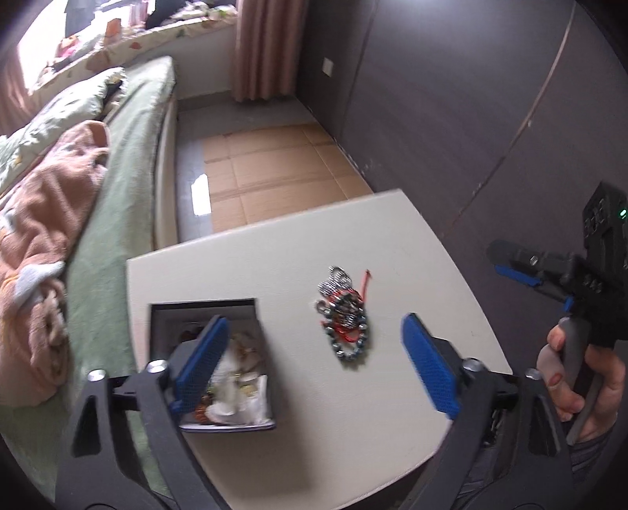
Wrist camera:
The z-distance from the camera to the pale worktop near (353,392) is 8.7 inches.
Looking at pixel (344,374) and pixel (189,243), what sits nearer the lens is pixel (344,374).
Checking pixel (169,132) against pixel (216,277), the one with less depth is pixel (216,277).
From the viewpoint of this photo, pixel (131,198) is 12.9 inches away.
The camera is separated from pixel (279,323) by 9.9 inches.
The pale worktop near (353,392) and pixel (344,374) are 0.9 inches apart.
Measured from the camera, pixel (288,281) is 11.1 inches away.
